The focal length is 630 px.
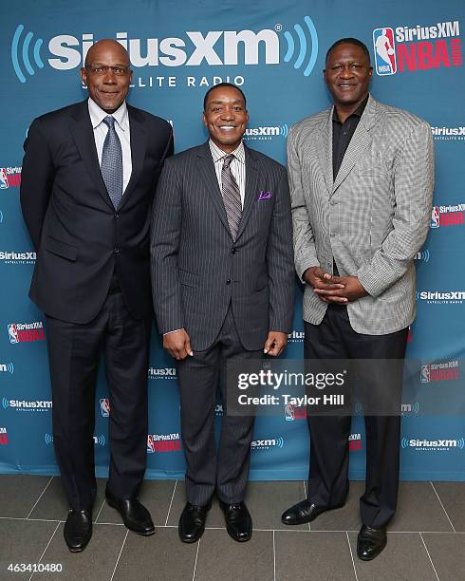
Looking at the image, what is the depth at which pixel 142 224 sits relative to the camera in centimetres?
246

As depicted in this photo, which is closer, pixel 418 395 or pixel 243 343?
pixel 243 343

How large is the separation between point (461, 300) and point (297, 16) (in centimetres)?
145

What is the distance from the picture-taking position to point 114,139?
2365mm

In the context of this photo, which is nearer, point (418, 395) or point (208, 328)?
point (208, 328)

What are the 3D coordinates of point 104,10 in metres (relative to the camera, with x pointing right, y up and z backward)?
(-0.55, 1.20, -2.69)

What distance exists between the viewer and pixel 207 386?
2.54m

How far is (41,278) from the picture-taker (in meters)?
2.43

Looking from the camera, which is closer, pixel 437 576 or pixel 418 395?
pixel 437 576

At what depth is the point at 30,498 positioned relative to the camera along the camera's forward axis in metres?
2.91

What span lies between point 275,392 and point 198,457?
563mm

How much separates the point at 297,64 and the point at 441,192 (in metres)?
0.84

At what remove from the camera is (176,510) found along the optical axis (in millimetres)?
2811

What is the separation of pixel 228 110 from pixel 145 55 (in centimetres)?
62

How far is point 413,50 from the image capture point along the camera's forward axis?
267 cm

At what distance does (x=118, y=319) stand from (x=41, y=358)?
748mm

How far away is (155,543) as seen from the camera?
2.57m

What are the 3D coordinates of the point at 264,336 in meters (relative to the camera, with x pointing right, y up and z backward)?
(0.13, -0.18, -2.52)

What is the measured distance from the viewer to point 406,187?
227 centimetres

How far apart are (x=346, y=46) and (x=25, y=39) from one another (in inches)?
54.6

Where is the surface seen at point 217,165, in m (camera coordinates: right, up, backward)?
(-0.06, 0.48, -2.43)
